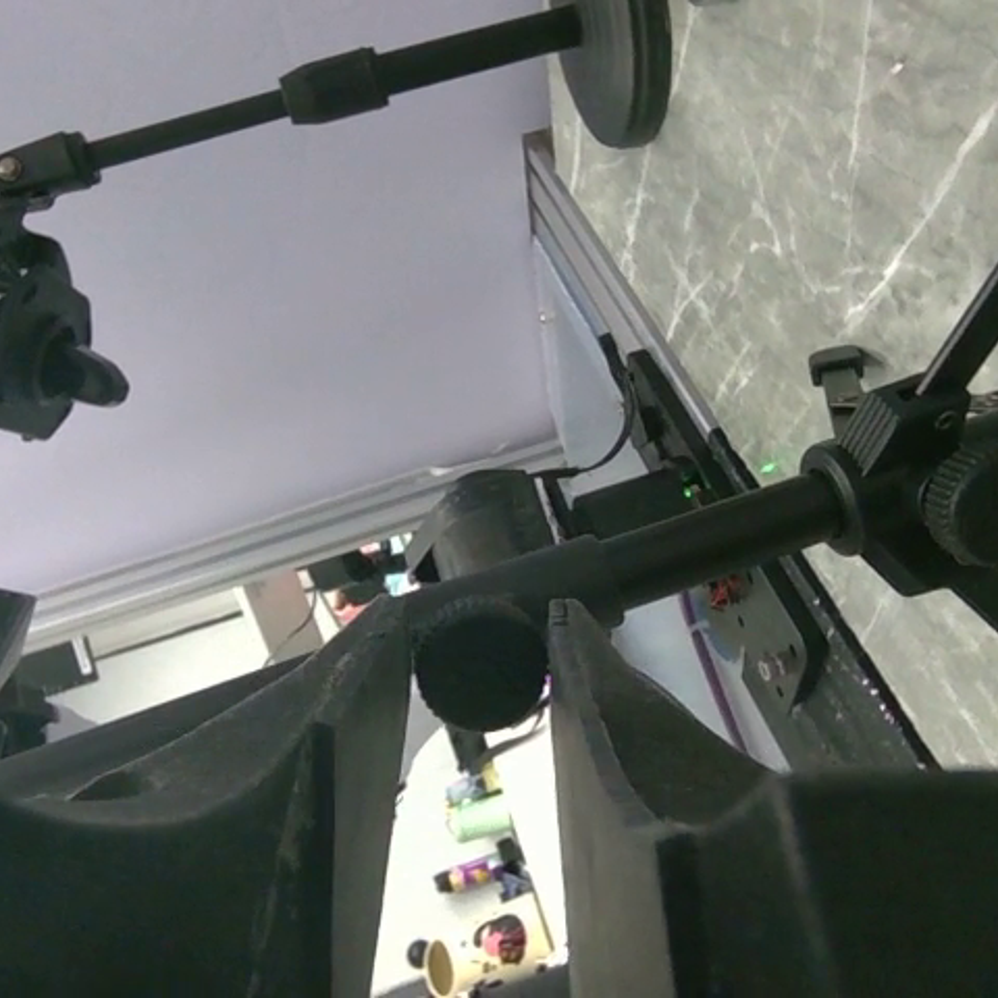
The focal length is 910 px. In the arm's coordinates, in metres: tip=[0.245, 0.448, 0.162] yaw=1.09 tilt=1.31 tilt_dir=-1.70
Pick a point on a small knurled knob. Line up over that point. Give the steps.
Small knurled knob: at (992, 500)
Going straight down, the gripper lands at: (500, 601)
Offset right in the image ≈ 0.005 m
Offset up in the image ≈ -0.003 m
Image right, in the arm's axes = (cos(yaw), sin(yaw)) = (cos(1.09), sin(1.09)) = (0.462, 0.887)
Image up, in the arm's axes = (-sin(yaw), cos(yaw)) = (-0.887, 0.462)
Move = offset right × image right + offset up × image up = 0.005 × (0.462, 0.887) + (-0.003) × (-0.887, 0.462) = (0.005, 0.003) m
Goal = tip + move = (0.245, 0.448) + (0.005, 0.003) = (0.250, 0.451) m
Distance to move = √(0.005² + 0.003²) = 0.006 m
Lined up before moving (within 0.02 m)? 0.006 < 0.02, so yes
